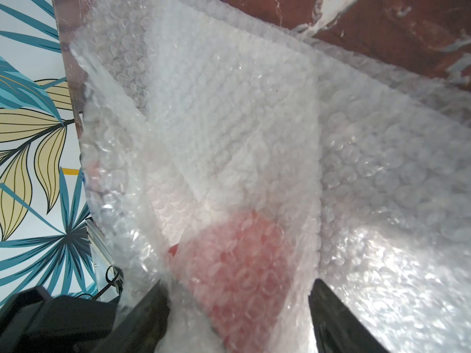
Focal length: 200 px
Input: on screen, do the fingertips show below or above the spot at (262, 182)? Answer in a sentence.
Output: The fingertips appear below the spot at (262, 182) in the frame.
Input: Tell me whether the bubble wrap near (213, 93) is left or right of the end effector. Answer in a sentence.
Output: To grasp the bubble wrap near (213, 93), the jaws have to slide left.
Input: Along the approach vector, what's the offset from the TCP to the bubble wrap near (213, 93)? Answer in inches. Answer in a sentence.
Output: Projected onto the approach axis, the distance from the fingertips to the bubble wrap near (213, 93) comes to 3.8 inches.
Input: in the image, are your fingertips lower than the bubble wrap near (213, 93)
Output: Yes.
